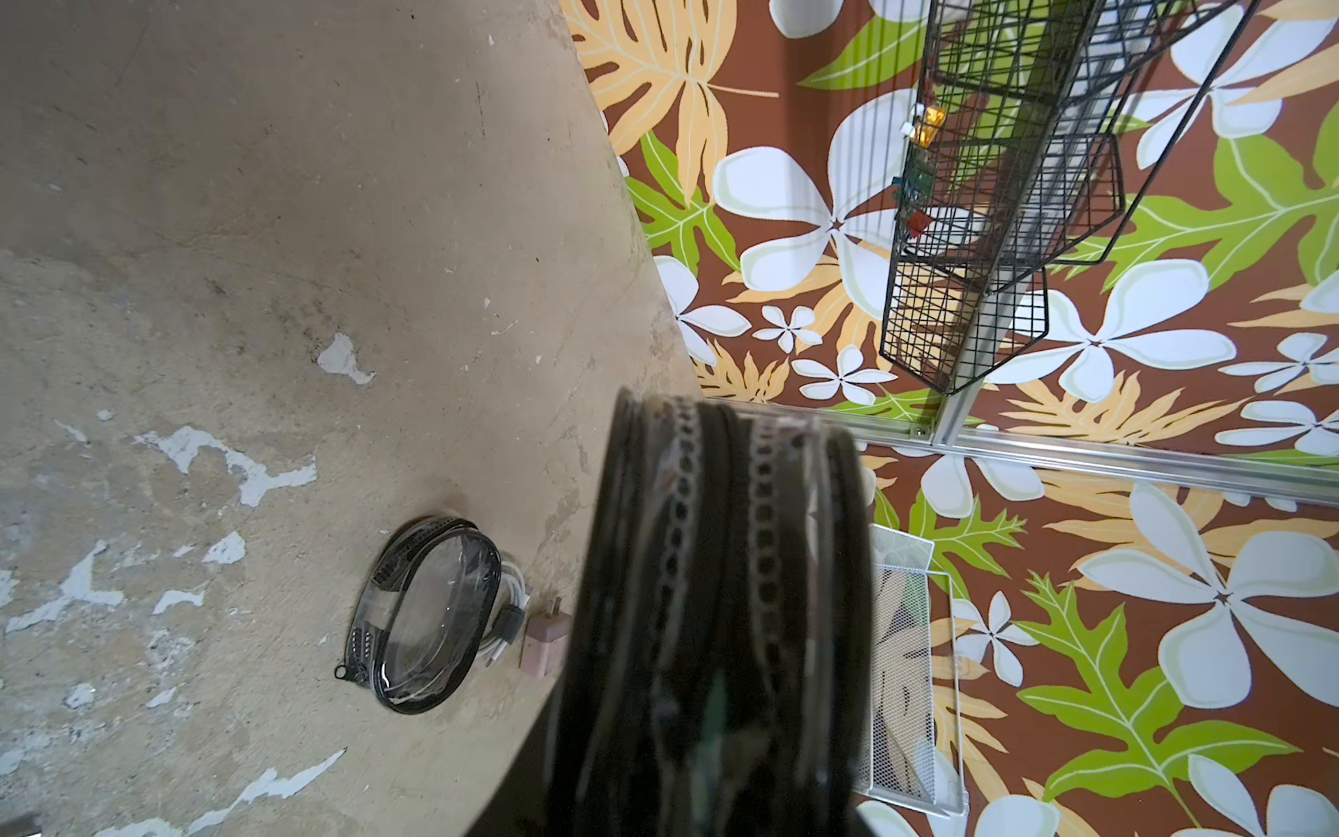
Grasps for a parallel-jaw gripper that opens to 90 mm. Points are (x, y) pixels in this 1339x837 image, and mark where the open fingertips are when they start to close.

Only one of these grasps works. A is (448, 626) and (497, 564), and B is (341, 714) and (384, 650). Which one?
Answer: B

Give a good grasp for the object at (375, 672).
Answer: [[373, 740], [402, 636]]

